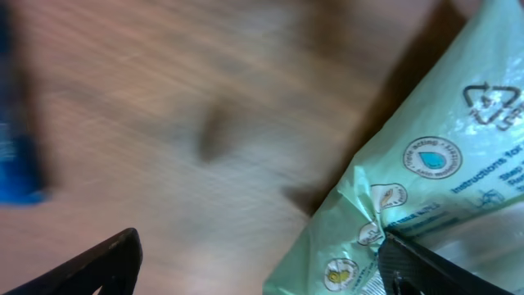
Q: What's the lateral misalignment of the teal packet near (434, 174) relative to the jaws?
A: It's 2 in to the right.
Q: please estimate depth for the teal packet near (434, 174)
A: Looks like 3 in.
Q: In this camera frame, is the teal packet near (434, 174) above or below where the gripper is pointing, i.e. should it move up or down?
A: Move up in the image.
